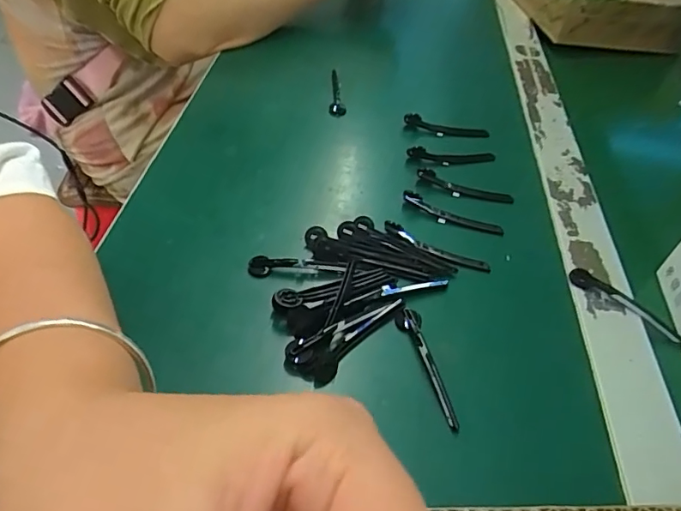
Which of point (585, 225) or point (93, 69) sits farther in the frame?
point (93, 69)

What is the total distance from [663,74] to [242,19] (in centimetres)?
51.6

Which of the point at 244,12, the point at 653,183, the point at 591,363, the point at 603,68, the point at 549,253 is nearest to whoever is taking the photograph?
the point at 591,363

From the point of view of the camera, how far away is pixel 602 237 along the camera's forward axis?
0.363m

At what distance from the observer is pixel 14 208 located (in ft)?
0.792

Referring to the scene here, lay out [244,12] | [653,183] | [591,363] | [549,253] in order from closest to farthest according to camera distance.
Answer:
[591,363], [549,253], [244,12], [653,183]

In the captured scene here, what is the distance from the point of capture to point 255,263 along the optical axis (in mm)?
318

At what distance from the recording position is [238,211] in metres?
0.357

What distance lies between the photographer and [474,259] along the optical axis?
0.336 m

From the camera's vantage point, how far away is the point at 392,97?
0.662 metres

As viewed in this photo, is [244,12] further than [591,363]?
Yes

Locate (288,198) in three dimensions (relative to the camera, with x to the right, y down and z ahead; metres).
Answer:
(-0.037, -0.041, 0.367)

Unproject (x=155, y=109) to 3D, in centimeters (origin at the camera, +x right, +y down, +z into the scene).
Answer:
(-25.1, -19.9, 69.5)

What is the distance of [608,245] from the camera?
0.359m

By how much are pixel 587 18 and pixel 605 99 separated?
0.147 metres

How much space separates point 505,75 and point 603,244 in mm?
323

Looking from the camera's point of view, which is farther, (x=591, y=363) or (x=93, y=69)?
(x=93, y=69)

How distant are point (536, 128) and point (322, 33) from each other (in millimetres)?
270

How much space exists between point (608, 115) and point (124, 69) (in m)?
0.644

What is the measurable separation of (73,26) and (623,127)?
28.46 inches

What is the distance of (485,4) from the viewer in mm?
686

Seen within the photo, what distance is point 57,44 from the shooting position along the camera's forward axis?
61.4cm

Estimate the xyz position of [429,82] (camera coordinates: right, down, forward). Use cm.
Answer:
(12.1, -23.6, 69.8)
